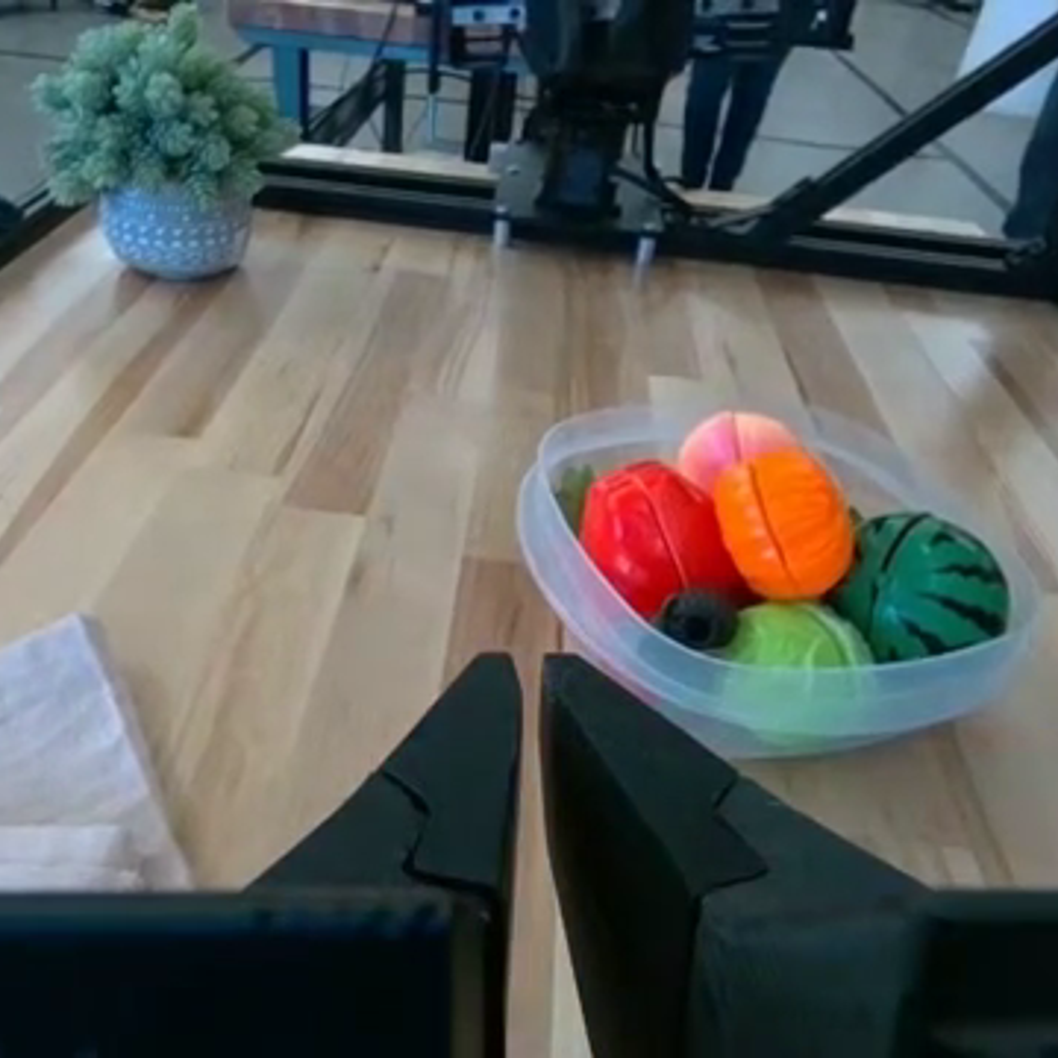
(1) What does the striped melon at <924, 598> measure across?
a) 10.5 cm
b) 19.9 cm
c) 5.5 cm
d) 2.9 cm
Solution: c)
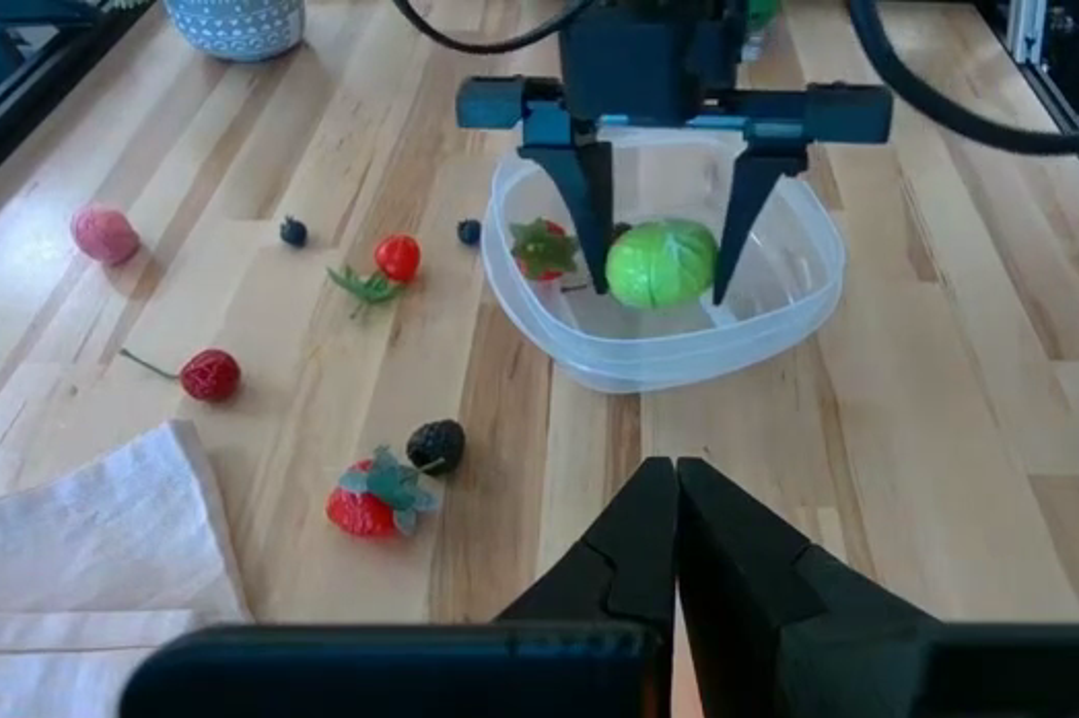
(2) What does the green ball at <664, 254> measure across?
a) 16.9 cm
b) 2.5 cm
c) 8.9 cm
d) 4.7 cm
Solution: d)
